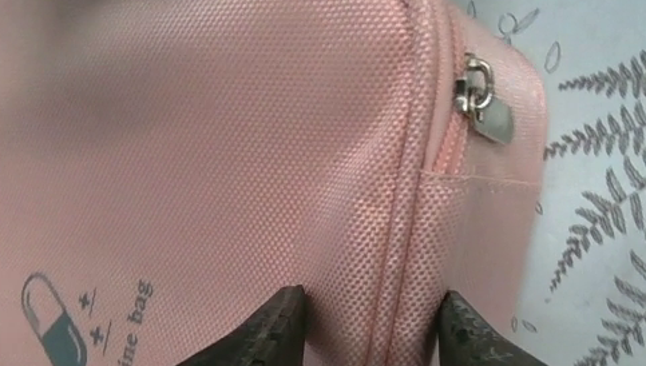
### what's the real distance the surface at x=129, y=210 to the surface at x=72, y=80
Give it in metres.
0.044 metres.

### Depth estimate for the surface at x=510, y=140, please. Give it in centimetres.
14.8 centimetres.

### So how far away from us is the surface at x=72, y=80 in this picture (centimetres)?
18.3 centimetres.

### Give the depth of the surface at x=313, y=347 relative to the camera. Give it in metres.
0.135 metres.

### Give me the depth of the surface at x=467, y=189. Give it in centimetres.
13.1 centimetres.

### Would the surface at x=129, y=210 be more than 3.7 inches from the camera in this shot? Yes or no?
Yes.

